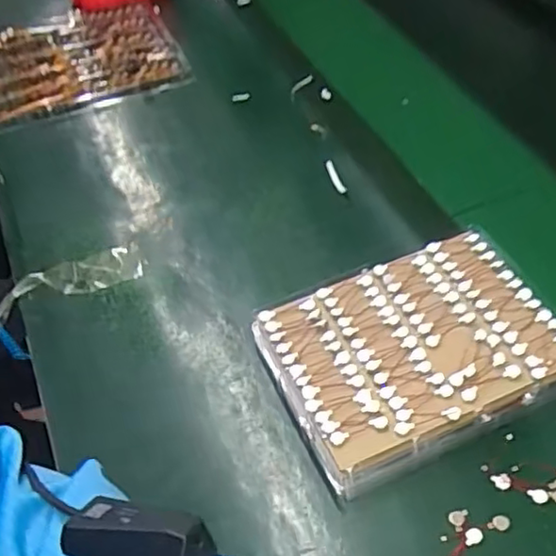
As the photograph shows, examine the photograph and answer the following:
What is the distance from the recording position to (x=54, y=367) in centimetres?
55.4

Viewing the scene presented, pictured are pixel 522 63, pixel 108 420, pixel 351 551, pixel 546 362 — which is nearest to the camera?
pixel 351 551

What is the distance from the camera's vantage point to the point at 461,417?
43.9 cm

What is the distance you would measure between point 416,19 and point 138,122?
0.744 metres

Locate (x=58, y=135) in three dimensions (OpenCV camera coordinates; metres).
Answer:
(-0.245, -0.156, 0.780)

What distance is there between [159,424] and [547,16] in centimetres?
117.3

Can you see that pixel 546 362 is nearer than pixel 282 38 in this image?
Yes

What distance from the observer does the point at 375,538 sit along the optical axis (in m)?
0.415

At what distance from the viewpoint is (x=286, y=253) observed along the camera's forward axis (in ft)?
2.027

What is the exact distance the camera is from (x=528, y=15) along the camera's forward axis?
1.300 metres

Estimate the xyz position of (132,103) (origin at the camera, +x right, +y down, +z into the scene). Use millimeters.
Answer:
(-172, -205, 829)

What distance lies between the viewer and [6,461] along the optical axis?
37.1cm

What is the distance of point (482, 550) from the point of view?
1.310 ft

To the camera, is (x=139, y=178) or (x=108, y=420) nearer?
(x=108, y=420)

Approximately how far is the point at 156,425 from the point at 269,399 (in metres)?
0.090

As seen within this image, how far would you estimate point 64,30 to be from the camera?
0.946 metres

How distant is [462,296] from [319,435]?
6.46 inches

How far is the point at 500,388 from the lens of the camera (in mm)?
450

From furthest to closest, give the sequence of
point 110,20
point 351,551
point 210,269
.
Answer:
1. point 110,20
2. point 210,269
3. point 351,551

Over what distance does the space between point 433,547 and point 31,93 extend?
2.280ft

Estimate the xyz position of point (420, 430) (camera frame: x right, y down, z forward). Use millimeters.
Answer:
(98, 104, 435)

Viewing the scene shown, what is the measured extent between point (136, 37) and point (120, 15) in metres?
0.071

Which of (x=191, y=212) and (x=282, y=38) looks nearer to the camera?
(x=191, y=212)
